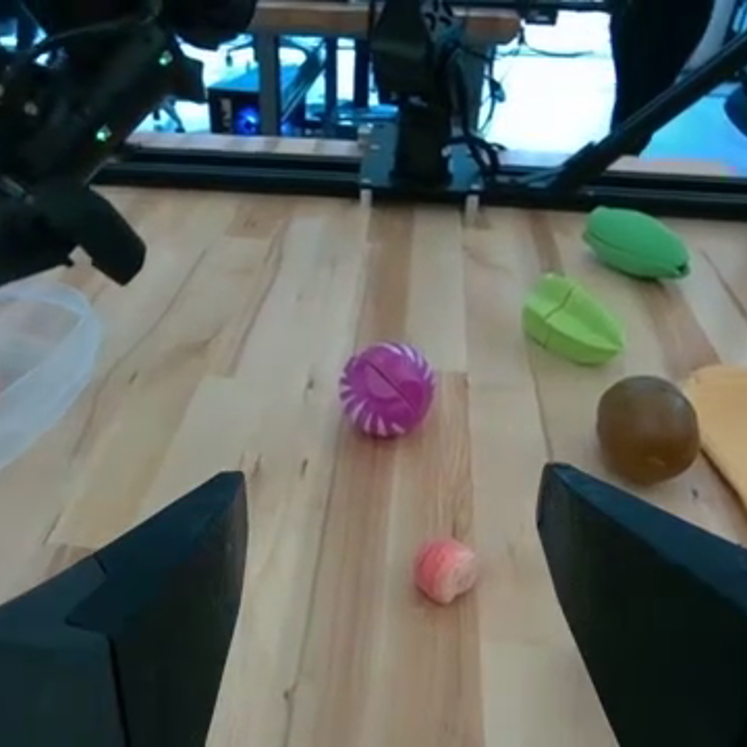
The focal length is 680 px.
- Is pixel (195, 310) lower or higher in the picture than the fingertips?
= higher
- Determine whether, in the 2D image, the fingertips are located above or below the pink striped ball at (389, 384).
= below
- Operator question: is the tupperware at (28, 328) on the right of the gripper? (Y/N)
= N
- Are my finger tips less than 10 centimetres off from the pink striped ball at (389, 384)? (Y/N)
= N
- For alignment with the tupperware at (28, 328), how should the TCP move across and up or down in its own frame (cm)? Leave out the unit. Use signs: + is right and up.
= [-22.9, -7.5]
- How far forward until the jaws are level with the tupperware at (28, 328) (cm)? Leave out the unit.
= 37.3
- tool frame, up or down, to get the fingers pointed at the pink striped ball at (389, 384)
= down
